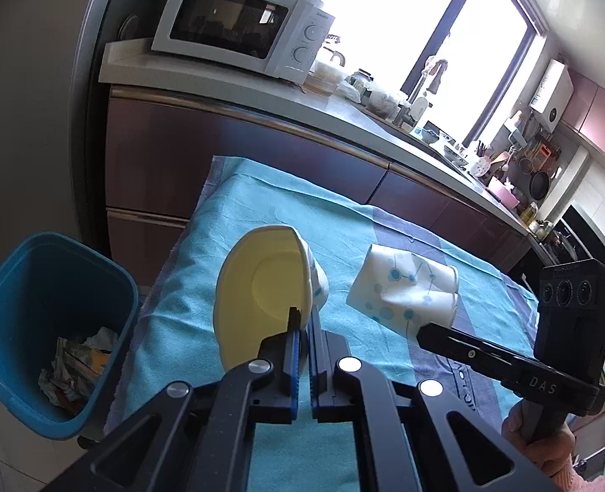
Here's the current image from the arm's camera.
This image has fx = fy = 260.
Depth to the point at column 116, row 285, please.
1: 47.3 centimetres 2: 22.7 centimetres 3: 98.7 centimetres
Answer: 2
Nearer to camera: the point at column 302, row 161, or the point at column 484, row 384?
1: the point at column 484, row 384 2: the point at column 302, row 161
Answer: 1
Checking: how far is the point at column 249, row 262 from my camera right now?
1: 22.8 centimetres 2: 12.7 centimetres 3: 40.7 centimetres 4: 72.7 centimetres
Answer: 2
